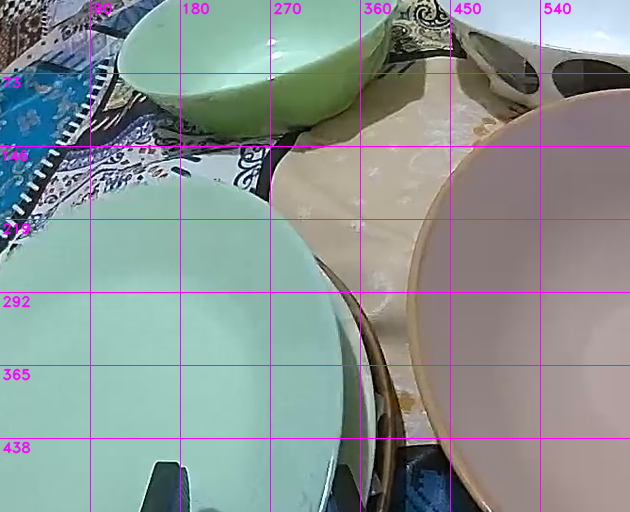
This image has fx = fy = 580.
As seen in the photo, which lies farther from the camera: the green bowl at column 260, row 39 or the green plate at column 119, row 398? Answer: That's the green bowl.
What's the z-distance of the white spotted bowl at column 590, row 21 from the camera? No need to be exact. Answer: About 274 millimetres from the camera.
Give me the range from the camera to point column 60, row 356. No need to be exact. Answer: Somewhere near 168 millimetres.
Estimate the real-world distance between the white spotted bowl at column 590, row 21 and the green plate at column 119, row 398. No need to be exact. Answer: roughly 292 millimetres
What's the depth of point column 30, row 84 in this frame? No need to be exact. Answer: Point column 30, row 84 sits about 425 millimetres away.
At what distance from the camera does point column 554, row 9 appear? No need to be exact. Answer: It's roughly 279 millimetres from the lens.
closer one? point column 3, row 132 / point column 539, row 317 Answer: Going with point column 539, row 317.
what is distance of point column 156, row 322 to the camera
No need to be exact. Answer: Point column 156, row 322 sits about 160 millimetres away.
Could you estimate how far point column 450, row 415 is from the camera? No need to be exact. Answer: About 117 millimetres from the camera.
